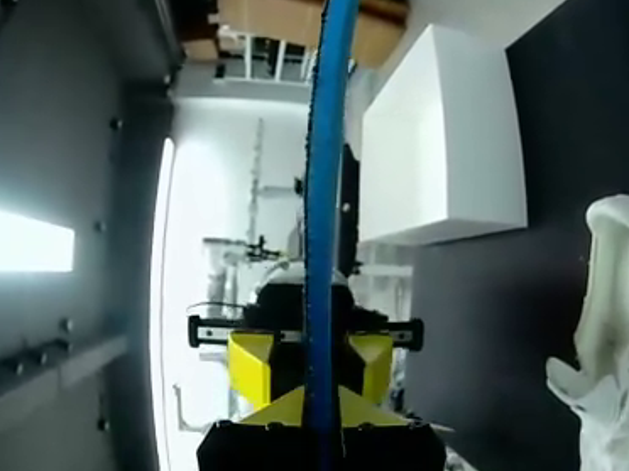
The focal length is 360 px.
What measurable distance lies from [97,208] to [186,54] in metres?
2.62

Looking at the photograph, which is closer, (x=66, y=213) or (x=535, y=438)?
(x=535, y=438)

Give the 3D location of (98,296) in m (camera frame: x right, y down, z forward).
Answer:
(-2.960, 0.784, 4.222)

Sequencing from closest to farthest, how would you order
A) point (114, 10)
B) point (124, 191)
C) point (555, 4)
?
point (555, 4), point (114, 10), point (124, 191)

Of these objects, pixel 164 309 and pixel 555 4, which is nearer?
pixel 555 4

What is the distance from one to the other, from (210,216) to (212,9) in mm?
2822

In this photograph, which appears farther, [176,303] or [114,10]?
[176,303]

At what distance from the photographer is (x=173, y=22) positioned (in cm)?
388.7

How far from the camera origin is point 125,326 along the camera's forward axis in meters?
4.52

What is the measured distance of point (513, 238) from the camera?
47.3cm

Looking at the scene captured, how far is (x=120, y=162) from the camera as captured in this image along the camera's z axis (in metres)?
4.60

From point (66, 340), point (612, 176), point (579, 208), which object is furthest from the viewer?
point (66, 340)

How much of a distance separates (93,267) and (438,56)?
15.966 ft

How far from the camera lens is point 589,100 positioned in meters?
0.32

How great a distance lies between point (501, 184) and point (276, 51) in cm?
461.7

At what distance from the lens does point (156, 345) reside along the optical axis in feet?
14.62

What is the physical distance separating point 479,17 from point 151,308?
4818 mm

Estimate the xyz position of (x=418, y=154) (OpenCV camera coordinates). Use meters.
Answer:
(0.152, -0.121, 0.505)

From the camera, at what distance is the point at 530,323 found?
0.42 m

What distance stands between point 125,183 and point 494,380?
5.20 meters

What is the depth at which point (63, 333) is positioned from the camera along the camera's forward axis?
10.559 ft

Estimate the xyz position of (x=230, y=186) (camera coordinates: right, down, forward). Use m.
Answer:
(-1.154, -0.685, 4.833)

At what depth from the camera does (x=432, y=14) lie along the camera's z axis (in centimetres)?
229.4
